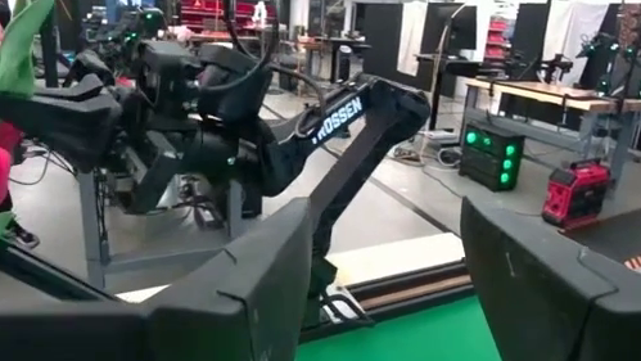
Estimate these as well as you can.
The camera's distance to the bright red tulip at pixel (5, 134) comes out to 28.4 cm.
The bright red tulip at pixel (5, 134) is positioned to the gripper's left.
